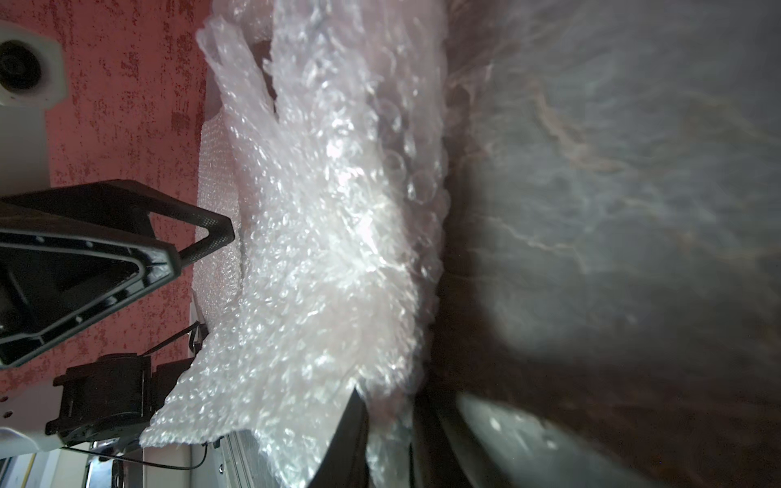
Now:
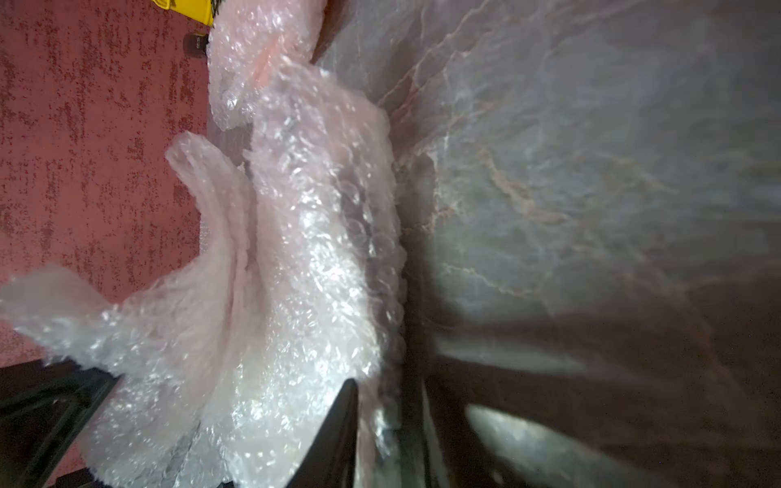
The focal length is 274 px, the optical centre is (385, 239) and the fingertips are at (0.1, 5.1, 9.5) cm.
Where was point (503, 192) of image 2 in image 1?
[551, 134]
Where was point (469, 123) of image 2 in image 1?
[520, 49]
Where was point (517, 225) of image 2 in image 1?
[561, 172]
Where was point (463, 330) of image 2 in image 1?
[479, 282]
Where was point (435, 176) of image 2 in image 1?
[469, 112]
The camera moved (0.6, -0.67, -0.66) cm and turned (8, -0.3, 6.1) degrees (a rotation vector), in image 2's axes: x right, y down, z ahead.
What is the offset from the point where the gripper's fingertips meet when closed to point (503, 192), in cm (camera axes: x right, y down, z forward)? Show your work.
In image 1: (551, 134)
Lens distortion: small
Corrected for the turn = (551, 134) rotated by (-8, 0.3, -6.1) degrees = (536, 160)
Parallax in x = 536 - 503 = 33 px
Pixels from centre = 536 - 385 = 151 px
Depth = (focal length * move right - pixels from centre * move ahead) / parallax = (274 * 0.6 - 151 * (-0.66)) / 33 = (164.4 - (-99.66)) / 33 = 264.06 / 33 = 8.0 cm
Right of the camera = (x - centre x) * depth / focal length = (503 - 385) * 8.0 / 274 = 3.4 cm
Down from the camera = (y - centre y) * depth / focal length = (192 - 239) * 8.0 / 274 = -1.4 cm
Offset = (right, down, depth) - fingertips = (3.4, -1.4, 8.0) - (0.1, 5.1, 9.5) = (3.3, -6.5, -1.5) cm
Between the fingers? no
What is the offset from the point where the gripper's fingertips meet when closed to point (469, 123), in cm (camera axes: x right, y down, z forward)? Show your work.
In image 1: (520, 49)
Lens distortion: small
Corrected for the turn = (520, 49) rotated by (-8, 0.3, -6.1) degrees = (493, 89)
Parallax in y = 89 - 123 = -34 px
Pixels from centre = 89 - 239 = -150 px
Depth = (focal length * move down - pixels from centre * move ahead) / parallax = (274 * (-0.67) - (-150) * (-0.66)) / (-34) = (-183.58 - 99) / (-34) = -282.58 / (-34) = 8.3 cm
Right of the camera: about 2.6 cm
Down from the camera: about -3.3 cm
Offset = (right, down, depth) - fingertips = (2.6, -3.3, 8.3) - (0.1, 5.1, 9.5) = (2.5, -8.4, -1.2) cm
Between the fingers? no
